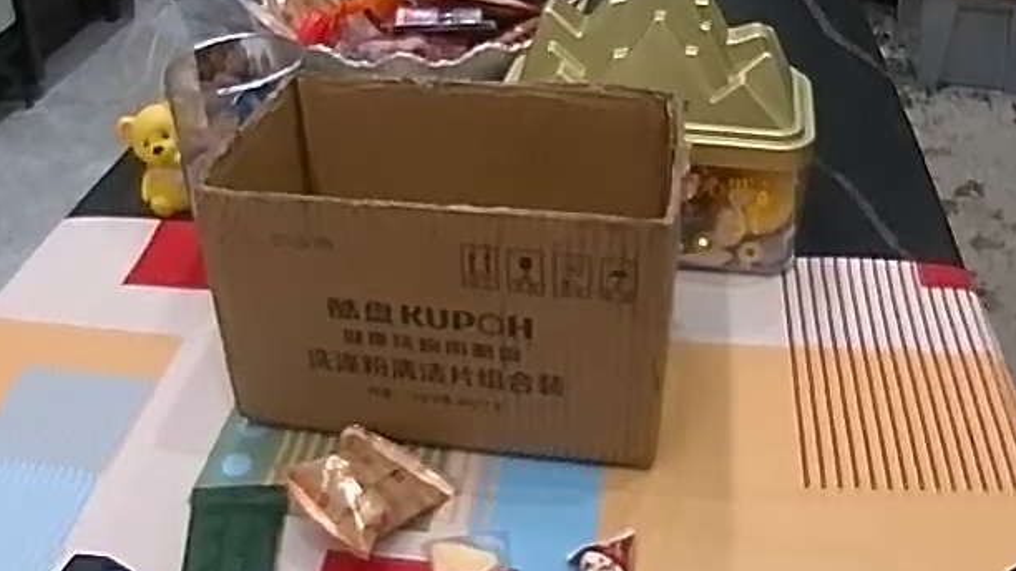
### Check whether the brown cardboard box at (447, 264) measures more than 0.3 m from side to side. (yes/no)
no

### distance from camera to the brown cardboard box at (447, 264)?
roughly 47.3 cm

